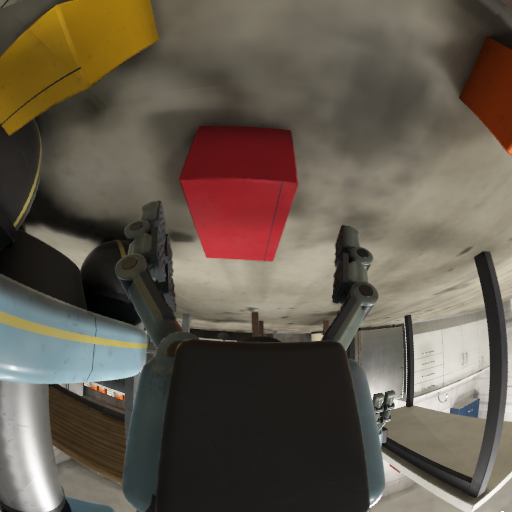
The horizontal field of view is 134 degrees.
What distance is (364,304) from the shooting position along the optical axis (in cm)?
9.0

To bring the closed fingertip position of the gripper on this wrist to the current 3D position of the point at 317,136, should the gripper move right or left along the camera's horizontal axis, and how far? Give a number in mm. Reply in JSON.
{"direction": "right", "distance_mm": 63}

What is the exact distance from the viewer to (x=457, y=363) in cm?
167.4

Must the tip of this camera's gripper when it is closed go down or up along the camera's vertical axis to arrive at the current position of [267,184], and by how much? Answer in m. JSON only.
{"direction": "up", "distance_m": 0.036}

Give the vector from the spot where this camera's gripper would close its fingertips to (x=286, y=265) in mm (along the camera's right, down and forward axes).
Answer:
(72, 39, 356)

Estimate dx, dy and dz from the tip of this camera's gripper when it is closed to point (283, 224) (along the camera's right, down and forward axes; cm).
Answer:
(2.8, -1.3, 6.0)

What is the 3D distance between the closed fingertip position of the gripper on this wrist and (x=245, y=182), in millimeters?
39

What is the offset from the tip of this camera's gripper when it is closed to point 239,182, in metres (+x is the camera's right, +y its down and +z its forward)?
(-0.010, -0.037, 0.010)

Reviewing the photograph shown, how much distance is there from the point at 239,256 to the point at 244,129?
154 mm

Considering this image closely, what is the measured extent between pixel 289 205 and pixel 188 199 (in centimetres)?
8.5

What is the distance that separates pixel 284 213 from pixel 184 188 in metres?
0.087

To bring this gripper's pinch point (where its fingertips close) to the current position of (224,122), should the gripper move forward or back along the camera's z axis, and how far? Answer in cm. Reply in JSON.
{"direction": "forward", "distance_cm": 3.4}

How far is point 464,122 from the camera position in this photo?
0.404 feet

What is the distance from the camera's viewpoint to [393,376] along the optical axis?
1.718 metres

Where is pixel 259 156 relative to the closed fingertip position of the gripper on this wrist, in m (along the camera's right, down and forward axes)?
(0.005, -0.063, 0.019)

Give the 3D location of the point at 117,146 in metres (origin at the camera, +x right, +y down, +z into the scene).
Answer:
(-0.158, -0.125, 0.193)

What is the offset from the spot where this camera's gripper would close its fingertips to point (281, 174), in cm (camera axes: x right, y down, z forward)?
(2.1, -4.5, 1.2)

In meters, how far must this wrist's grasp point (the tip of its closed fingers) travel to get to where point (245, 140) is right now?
0.088

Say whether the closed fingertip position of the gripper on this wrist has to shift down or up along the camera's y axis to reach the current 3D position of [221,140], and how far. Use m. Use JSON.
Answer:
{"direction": "up", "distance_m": 0.084}

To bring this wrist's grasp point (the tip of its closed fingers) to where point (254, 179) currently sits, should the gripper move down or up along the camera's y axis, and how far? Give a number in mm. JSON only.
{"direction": "up", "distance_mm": 39}
